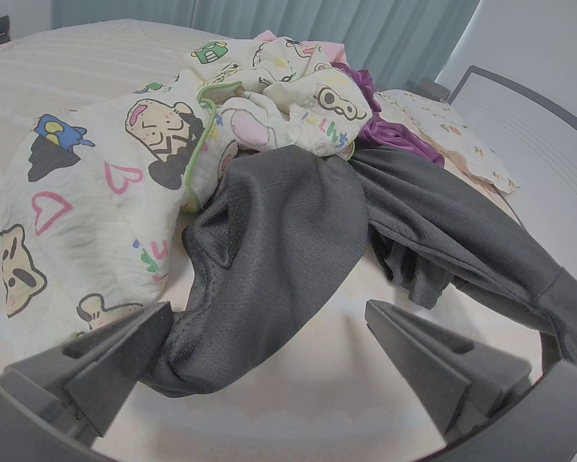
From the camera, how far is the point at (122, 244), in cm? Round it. 7 cm
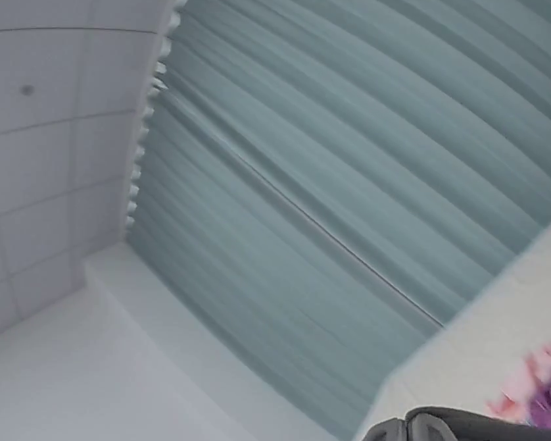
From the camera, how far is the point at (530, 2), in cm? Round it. 103 cm
